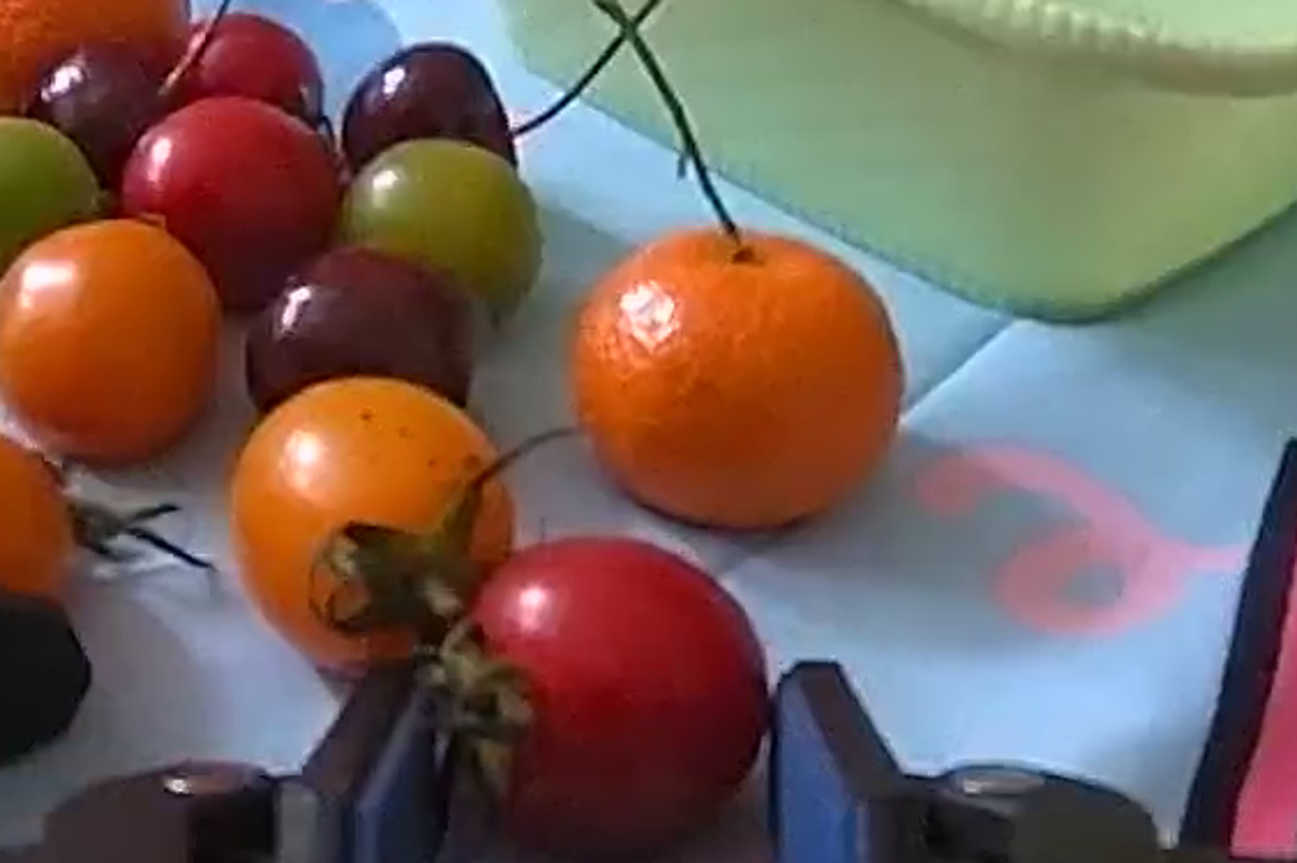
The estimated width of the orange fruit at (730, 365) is 0.04 m.
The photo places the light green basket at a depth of 0.22 m.
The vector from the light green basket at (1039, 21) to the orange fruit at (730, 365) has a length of 0.07 m.
